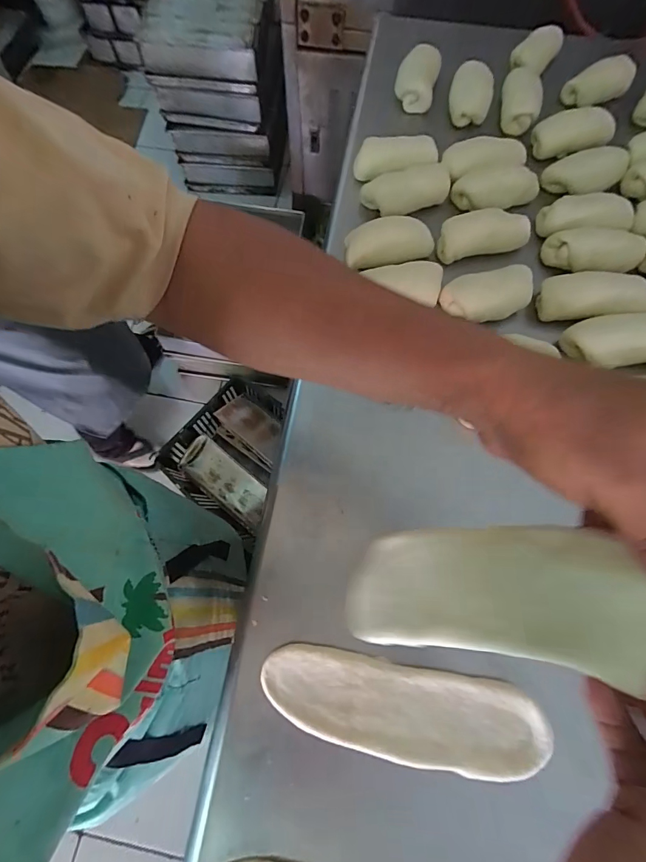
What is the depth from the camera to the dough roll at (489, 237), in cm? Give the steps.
Edge pixels: (436, 244), (530, 224)
True size across the view ≈ 12.3 cm
Size in pixels = √((530 − 436)² + (244 − 224)²) = 96 px
Focal length ≈ 400 px
Distance = focal length × true size ÷ size in pixels = 400 × 12.3 ÷ 96 = 51.2 cm
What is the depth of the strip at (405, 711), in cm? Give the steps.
Edge pixels: (260, 684), (552, 741)
True size across the view ≈ 25.3 cm
Size in pixels = √((552 − 260)² + (741 − 684)²) = 298 px
Distance = focal length × true size ÷ size in pixels = 400 × 25.3 ÷ 298 = 34.0 cm
